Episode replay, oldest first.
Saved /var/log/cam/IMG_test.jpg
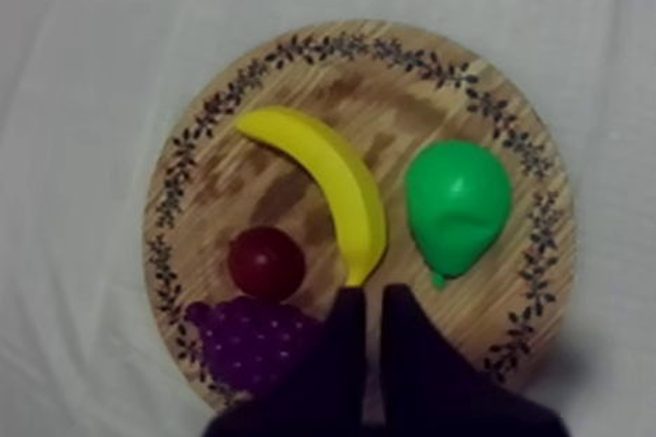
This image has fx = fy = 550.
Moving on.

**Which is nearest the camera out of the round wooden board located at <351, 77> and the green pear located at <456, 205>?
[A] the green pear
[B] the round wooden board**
A

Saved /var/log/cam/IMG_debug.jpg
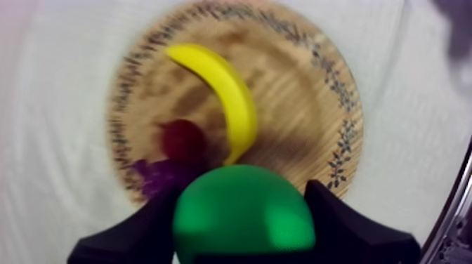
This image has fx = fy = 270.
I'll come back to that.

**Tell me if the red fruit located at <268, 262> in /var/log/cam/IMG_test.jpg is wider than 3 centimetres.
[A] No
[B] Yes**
B

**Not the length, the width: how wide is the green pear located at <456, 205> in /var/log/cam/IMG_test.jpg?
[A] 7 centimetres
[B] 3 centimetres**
A

